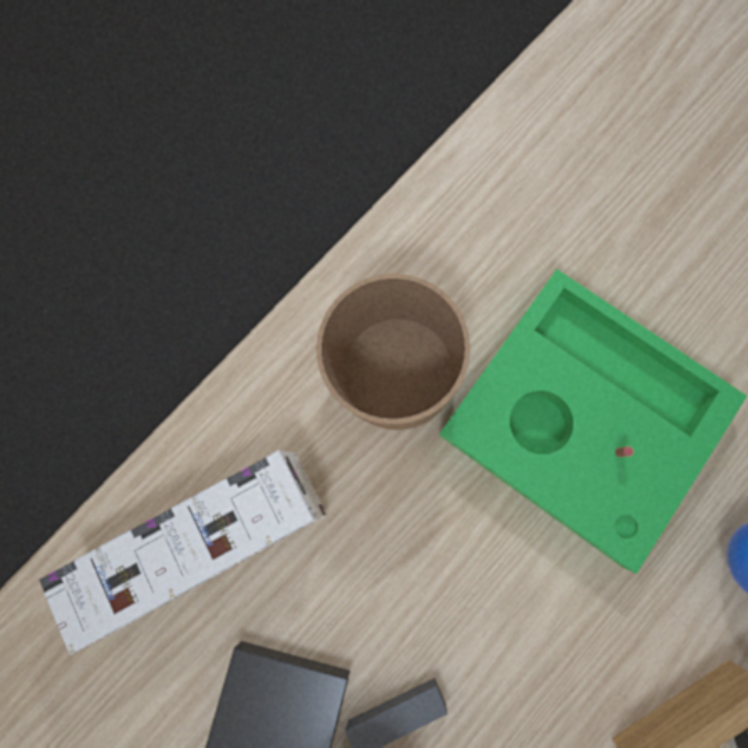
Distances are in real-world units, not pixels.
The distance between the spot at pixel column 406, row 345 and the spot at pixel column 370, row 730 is 0.266 m.
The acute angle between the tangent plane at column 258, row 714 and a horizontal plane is 0°.
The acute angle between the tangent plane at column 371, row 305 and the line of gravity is 2°.
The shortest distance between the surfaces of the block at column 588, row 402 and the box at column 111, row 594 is 0.100 m.
